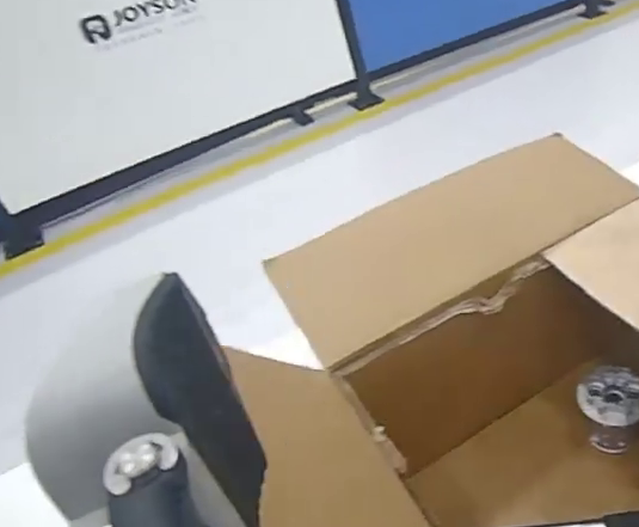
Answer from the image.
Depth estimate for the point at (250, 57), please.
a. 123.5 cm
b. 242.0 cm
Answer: b
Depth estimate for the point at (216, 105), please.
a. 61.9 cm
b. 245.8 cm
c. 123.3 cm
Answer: b
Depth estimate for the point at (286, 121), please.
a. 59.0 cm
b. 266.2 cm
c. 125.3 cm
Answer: b
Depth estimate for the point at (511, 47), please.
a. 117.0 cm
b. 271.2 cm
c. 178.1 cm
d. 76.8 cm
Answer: b
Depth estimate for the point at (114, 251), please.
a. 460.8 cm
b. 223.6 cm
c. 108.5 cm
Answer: b
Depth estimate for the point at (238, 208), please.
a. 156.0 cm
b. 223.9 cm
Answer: b
